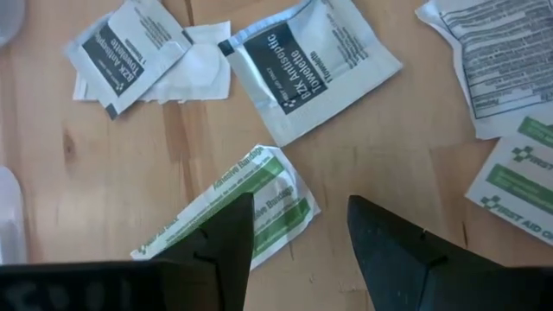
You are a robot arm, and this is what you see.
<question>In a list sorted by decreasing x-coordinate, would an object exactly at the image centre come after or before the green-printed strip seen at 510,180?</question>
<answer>after</answer>
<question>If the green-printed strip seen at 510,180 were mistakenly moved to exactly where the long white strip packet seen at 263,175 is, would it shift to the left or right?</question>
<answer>left</answer>
